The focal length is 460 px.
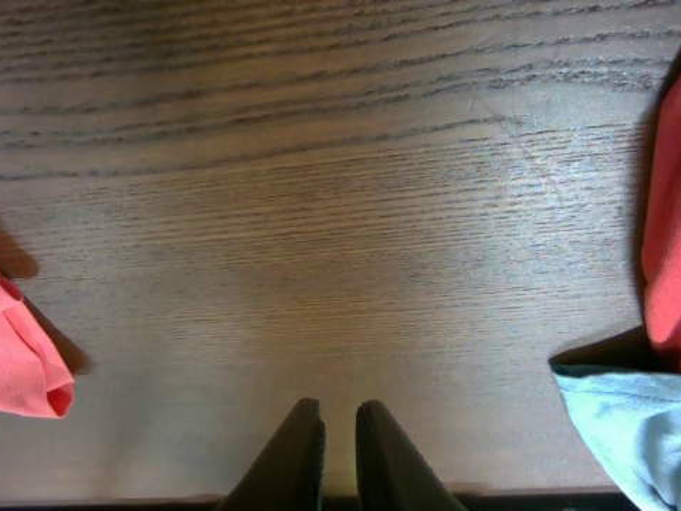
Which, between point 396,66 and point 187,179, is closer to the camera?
point 396,66

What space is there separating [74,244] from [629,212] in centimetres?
17.5

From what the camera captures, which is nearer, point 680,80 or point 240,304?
point 680,80

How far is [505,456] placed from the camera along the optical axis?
0.277 m

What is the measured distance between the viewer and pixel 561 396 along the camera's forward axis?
0.219 metres

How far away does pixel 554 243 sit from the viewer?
146mm

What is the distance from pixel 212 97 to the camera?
0.112m

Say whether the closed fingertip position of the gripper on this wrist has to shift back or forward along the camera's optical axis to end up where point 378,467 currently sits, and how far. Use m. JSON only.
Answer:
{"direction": "back", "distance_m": 0.030}

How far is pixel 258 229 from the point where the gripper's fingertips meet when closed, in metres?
0.070

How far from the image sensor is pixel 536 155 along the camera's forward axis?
0.402ft

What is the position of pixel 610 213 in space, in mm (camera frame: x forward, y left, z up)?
(137, -81, 12)

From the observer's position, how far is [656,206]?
0.416ft

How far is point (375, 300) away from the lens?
169mm

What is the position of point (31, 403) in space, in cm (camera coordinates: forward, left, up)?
(20.2, 13.7, -6.6)

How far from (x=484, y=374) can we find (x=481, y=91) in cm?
13.7

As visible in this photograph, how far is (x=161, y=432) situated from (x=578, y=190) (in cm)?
24.7

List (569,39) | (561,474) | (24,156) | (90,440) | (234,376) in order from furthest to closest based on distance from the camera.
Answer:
(561,474) → (90,440) → (234,376) → (24,156) → (569,39)

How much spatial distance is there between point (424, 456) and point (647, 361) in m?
0.140

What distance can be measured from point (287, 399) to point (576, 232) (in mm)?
154

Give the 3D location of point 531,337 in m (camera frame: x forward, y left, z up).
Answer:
(0.185, -0.076, -0.033)

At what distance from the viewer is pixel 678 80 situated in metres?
0.105

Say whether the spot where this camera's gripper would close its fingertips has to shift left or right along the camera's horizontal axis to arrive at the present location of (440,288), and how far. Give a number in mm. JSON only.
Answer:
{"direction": "right", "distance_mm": 36}

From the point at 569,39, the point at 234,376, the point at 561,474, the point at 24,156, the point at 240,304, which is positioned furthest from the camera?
the point at 561,474

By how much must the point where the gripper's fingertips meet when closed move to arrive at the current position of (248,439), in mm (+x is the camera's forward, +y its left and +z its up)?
(172, 52, -72)

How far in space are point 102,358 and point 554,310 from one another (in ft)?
0.625

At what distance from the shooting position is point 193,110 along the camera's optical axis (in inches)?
4.53

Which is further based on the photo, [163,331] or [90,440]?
[90,440]
